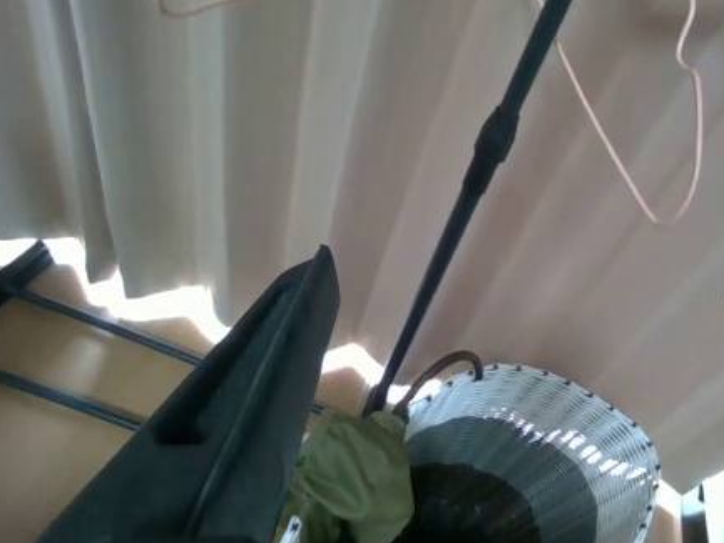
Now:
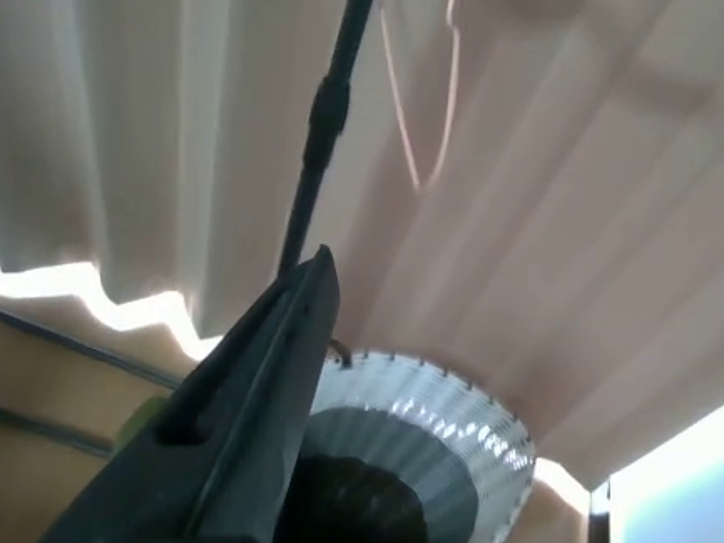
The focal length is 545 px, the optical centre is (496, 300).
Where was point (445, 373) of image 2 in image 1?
[568, 381]
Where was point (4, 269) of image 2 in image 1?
[128, 295]
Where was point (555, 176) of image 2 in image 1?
[670, 185]
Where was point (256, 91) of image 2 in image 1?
[386, 115]
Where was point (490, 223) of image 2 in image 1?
[599, 232]
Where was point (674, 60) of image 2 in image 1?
out of view
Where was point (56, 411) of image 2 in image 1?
hidden
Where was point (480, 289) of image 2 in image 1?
[583, 298]
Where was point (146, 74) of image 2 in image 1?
[284, 104]
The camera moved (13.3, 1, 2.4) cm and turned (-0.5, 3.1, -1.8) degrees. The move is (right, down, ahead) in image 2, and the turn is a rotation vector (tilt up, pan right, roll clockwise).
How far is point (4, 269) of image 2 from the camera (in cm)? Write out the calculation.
Match in image 1: (128, 295)
Lens distortion: too large to triangulate
Depth by eye ≈ 97.6 cm
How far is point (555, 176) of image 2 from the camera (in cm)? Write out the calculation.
Match in image 1: (670, 185)
Lens distortion: small
With the camera's turn undone = (670, 185) rotated by (0.5, -3.1, 1.8) degrees = (642, 187)
Disparity in x = 642 − 555 = 87 px
Pixels from centre = 642 − 496 = 146 px
Depth = (focal length × move right − pixels from centre × move ahead) ÷ disparity = (545 × 13.3 − 146 × 2.4) ÷ 87 = (7248.5 − 350.4) ÷ 87 = 6898.1 ÷ 87 = 79.3 cm
